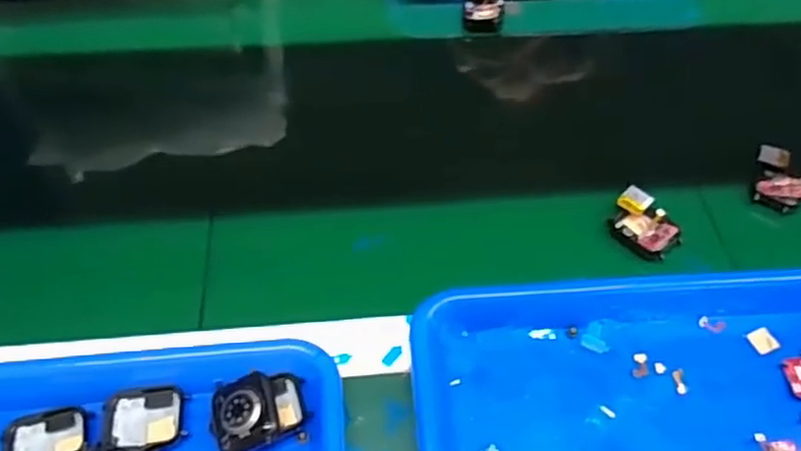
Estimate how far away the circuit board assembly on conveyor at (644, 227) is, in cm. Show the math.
Endpoints: (617, 198), (670, 251)
Physical size ≈ 5.4 cm
Size in the image = √((670 − 617)² + (251 − 198)²) = 75 px
Focal length ≈ 680 px
Distance from the camera = focal length × physical size ÷ size in the image = 680 × 5.4 ÷ 75 = 49.0 cm
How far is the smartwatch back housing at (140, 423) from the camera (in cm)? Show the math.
Endpoints: (105, 421), (182, 421)
Physical size ≈ 4.5 cm
Size in the image = 182 − 105 = 77 px
Distance from the camera = focal length × physical size ÷ size in the image = 680 × 4.5 ÷ 77 = 39.7 cm
